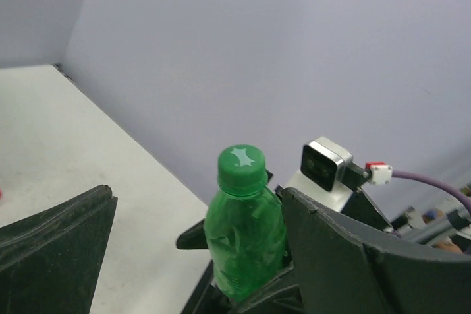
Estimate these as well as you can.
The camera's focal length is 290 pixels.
Which way, and how far, should the hand shift sideways to be centered on the bottle at pixel (243, 221)?
Right: 30 millimeters
Along the approach direction, how far must the gripper still advance to reach the bottle at pixel (243, 221)?
6 millimeters
